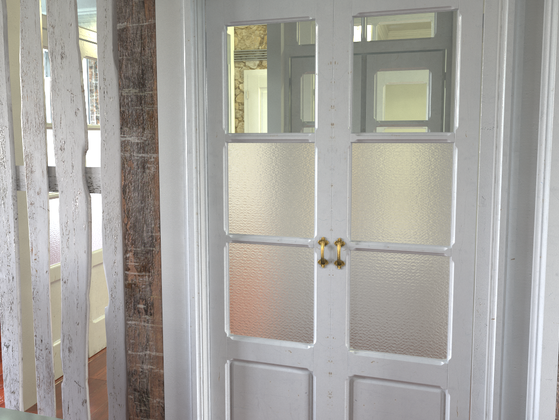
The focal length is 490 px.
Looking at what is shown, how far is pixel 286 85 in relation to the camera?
1.89 m

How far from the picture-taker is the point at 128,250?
2.13 m

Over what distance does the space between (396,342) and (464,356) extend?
9.6 inches

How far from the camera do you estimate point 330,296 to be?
1.94m

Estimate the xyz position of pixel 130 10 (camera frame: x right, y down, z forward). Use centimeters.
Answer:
(-61, -81, 197)

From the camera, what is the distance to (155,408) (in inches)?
86.5

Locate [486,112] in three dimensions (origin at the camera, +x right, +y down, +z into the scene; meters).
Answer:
(0.71, -0.34, 1.68)

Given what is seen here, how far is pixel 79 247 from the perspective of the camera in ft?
7.39

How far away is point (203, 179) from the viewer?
2.01 meters

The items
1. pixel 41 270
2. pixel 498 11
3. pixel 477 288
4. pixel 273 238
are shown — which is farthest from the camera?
pixel 41 270

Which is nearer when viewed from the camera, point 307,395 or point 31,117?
point 307,395

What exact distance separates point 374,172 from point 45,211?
1.51 meters

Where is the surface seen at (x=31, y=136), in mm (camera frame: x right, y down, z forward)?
(-1134, -338, 2242)

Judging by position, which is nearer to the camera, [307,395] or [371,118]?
[371,118]

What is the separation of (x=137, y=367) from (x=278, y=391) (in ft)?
2.08

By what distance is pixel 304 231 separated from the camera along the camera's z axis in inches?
76.9

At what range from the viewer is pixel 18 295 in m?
2.39

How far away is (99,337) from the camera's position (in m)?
3.59

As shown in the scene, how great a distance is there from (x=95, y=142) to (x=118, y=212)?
4.85ft

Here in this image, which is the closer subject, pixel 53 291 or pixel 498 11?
pixel 498 11

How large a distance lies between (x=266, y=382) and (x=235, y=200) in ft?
2.52

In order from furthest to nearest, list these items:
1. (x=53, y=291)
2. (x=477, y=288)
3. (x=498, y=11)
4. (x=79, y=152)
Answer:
(x=53, y=291) → (x=79, y=152) → (x=477, y=288) → (x=498, y=11)

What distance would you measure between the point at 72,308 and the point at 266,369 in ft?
3.13
